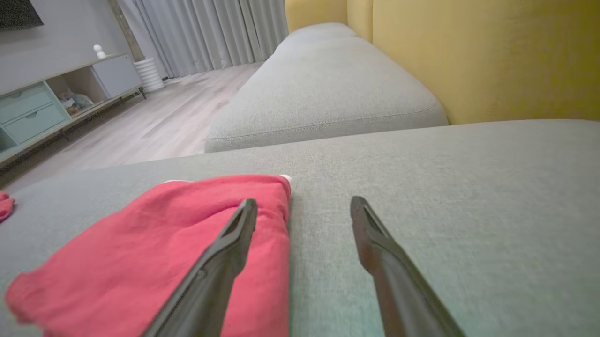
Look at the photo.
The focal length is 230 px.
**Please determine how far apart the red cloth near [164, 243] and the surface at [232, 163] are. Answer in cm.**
About 17.5 cm.

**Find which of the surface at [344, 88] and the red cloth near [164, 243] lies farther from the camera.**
Farther: the surface at [344, 88]

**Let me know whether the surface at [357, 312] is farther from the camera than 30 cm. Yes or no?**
No.

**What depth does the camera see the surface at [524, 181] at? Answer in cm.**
About 20.2 cm.

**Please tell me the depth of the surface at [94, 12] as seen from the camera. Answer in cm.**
I'd estimate 237.7 cm.

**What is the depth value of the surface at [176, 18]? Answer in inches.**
Estimated at 120.0 in.

